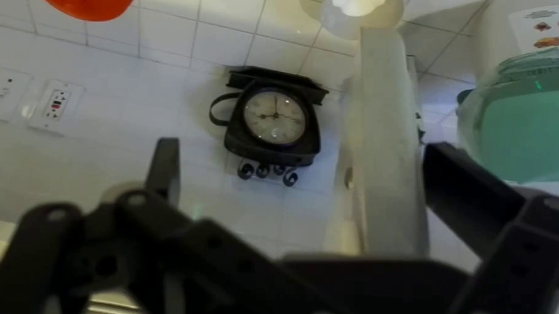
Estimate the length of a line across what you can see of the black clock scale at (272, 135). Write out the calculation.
Real size ≈ 21.7 cm
Opposite edges: (209, 116), (319, 134)
Size in pixels = sqrt((319 - 209)^2 + (134 - 116)^2) = 111 px
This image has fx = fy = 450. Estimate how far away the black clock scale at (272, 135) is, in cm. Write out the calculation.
Depth = focal length * real size / size in pixels = 450 * 21.7 / 111 = 88.0 cm
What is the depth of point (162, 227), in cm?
10.3
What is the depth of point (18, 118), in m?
0.86
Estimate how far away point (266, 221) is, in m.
0.81
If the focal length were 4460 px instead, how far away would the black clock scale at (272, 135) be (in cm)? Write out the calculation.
Depth = focal length * real size / size in pixels = 4460 * 21.7 / 111 = 871.9 cm
